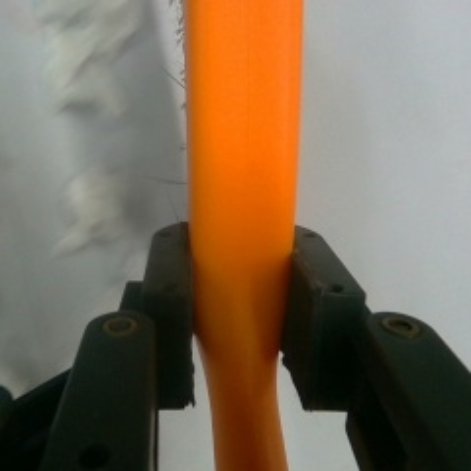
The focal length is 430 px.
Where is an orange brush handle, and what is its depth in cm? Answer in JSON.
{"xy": [244, 36], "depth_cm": 7.8}
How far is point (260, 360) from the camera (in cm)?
9.3
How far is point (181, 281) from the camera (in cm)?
8.1
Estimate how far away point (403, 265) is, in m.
0.20
